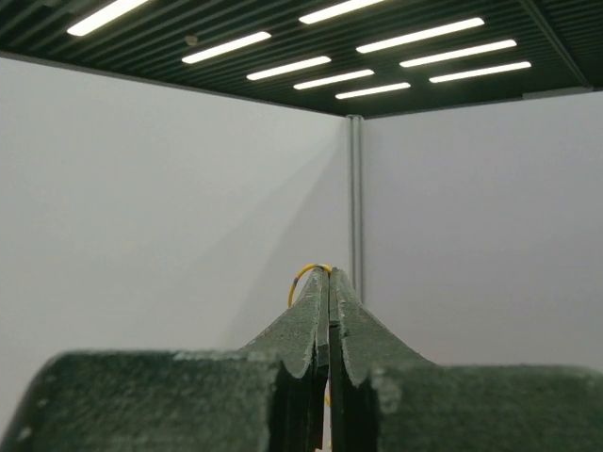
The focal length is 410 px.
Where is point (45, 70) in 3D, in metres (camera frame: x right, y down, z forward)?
(-0.341, -0.209, 0.569)

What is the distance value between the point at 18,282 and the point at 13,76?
26.2 cm

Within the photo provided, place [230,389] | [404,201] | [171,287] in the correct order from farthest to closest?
[404,201] > [171,287] > [230,389]

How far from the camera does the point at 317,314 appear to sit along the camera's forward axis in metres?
0.100

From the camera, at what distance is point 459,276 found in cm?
87.8

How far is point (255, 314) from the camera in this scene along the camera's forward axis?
2.680ft

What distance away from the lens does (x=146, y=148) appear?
26.18 inches

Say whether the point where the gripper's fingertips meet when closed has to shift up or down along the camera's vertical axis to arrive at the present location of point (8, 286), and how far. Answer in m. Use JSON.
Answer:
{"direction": "down", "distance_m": 0.058}

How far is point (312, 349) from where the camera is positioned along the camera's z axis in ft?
0.263

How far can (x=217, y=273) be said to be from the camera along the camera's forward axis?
75.4 cm

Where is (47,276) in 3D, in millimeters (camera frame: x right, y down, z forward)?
(-338, 68, 567)

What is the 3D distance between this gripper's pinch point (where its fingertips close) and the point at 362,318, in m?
0.053

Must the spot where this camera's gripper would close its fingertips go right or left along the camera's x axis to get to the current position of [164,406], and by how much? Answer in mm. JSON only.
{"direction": "left", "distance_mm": 21}

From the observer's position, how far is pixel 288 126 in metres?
0.882

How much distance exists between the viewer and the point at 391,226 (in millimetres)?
974

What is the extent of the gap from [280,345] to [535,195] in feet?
2.719

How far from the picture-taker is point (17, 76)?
0.546 metres

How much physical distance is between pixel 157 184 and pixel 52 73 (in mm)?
202

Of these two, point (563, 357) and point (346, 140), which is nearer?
point (563, 357)

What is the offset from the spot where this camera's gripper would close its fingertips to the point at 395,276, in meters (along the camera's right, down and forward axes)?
(0.220, 0.105, 0.834)

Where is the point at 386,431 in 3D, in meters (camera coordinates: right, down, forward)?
(0.007, 0.018, 0.035)

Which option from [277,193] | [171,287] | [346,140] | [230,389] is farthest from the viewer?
[346,140]

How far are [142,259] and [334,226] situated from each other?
46.7cm

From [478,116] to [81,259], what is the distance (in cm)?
76.6

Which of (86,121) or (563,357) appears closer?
(86,121)

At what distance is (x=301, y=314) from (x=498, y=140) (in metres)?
0.832
